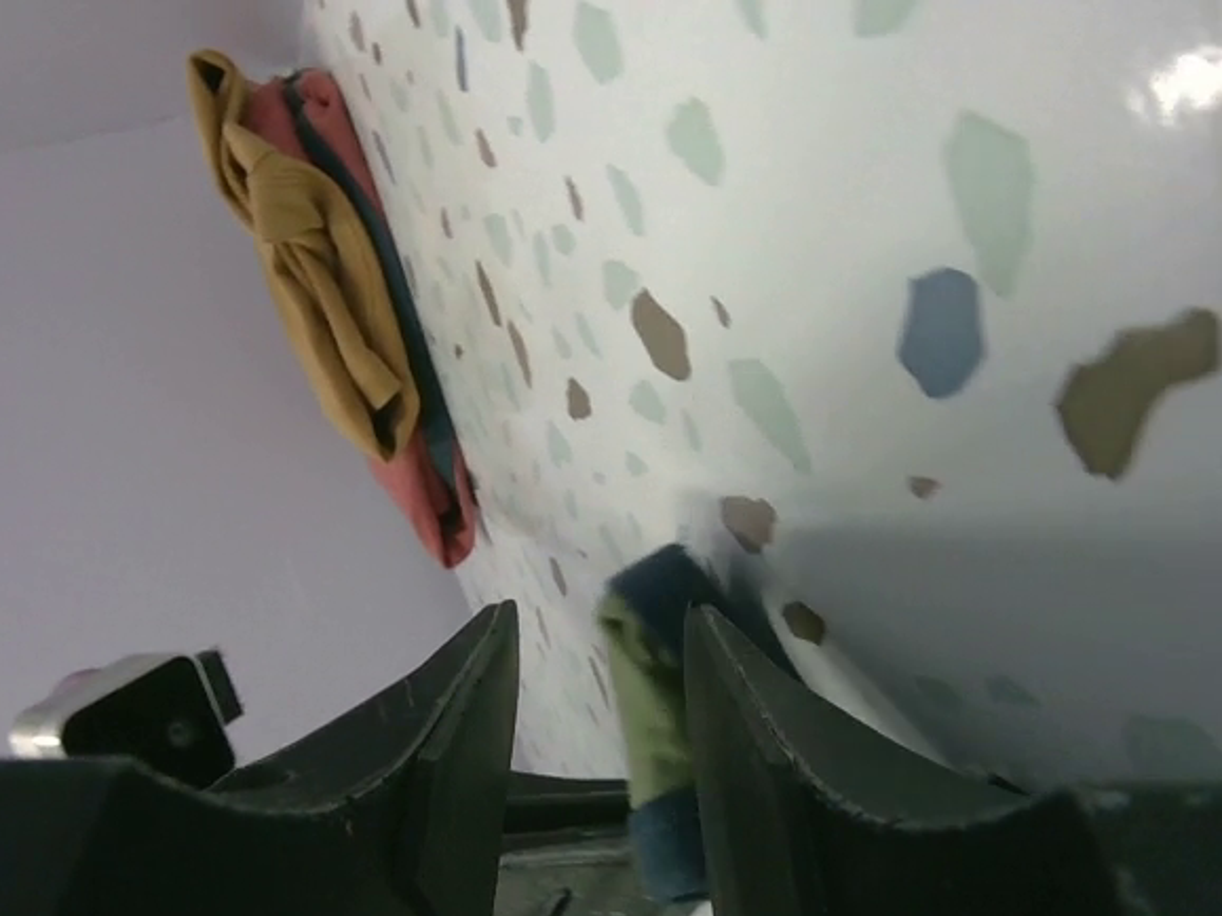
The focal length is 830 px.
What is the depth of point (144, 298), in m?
0.580
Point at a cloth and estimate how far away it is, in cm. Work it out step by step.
Pixel: (321, 264)
Opposite edges: (264, 270), (361, 224)
Apparent size = √((361 - 264)² + (270 - 224)²) = 107 px
Physical size ≈ 4.8 cm
Depth = focal length · physical size / apparent size = 830 · 4.8 / 107 = 37.2 cm
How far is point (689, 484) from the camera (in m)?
0.168
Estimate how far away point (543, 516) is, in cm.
29.9
